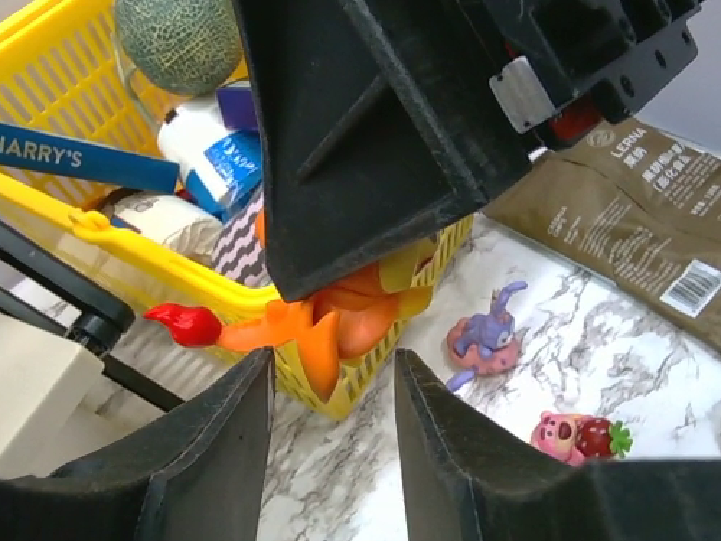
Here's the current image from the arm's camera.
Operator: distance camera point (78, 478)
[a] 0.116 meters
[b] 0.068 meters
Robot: b
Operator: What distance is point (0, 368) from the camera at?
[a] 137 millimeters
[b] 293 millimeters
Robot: b
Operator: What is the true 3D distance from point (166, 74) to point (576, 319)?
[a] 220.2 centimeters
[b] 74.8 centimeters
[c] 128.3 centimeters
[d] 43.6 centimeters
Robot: d
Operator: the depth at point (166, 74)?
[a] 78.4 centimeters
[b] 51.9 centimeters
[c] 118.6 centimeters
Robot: b
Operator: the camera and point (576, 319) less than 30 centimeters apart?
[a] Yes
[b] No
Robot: b
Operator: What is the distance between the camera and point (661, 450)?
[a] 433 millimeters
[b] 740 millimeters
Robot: a
